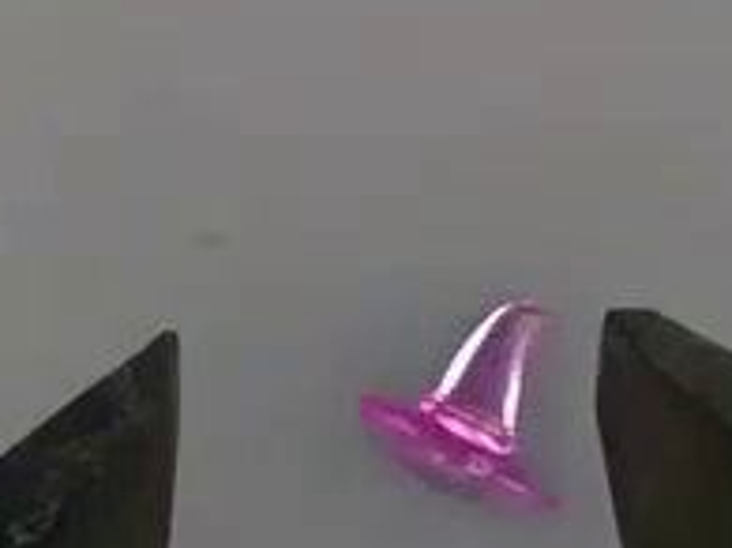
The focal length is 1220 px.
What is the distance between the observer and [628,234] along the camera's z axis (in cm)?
14.5

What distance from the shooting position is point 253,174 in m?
0.145

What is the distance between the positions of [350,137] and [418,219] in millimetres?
13

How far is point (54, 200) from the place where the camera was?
0.474 ft

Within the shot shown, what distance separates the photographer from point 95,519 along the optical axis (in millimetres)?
75

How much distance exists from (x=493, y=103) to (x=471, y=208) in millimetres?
13

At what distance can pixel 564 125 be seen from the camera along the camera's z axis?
146 millimetres

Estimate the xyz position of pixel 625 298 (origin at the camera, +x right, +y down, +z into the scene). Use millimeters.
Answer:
(29, 2, 145)

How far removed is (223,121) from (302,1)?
1.8cm

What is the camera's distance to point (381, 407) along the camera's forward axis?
0.468ft

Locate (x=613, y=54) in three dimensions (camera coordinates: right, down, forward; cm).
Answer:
(2.9, -2.6, 14.6)

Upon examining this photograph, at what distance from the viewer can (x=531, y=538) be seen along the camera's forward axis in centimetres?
14.3

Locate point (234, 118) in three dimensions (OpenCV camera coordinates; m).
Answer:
(-0.016, -0.019, 0.145)

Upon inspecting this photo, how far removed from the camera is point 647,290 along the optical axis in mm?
145

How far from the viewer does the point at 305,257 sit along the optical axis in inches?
5.69

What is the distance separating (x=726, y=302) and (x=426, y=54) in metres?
0.045

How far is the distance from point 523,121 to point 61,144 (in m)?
0.056

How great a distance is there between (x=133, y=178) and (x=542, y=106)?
0.050 metres
